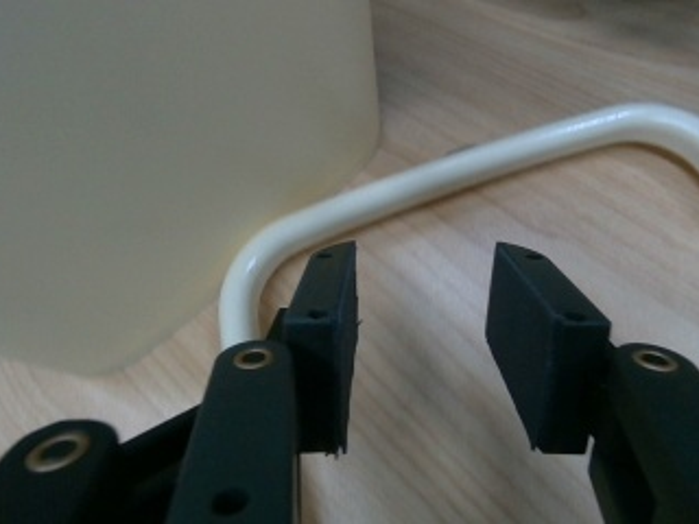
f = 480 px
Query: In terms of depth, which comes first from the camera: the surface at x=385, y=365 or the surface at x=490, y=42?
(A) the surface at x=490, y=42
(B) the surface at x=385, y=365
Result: B
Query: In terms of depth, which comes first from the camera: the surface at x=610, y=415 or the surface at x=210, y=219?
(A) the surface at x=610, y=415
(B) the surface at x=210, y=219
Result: A
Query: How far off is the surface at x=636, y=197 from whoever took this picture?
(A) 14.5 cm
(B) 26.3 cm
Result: A
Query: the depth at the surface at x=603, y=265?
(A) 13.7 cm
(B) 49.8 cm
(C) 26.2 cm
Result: A
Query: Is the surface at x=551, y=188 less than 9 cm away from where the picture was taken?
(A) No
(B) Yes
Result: A
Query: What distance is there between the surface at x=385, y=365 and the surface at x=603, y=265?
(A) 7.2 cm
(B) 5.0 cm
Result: A
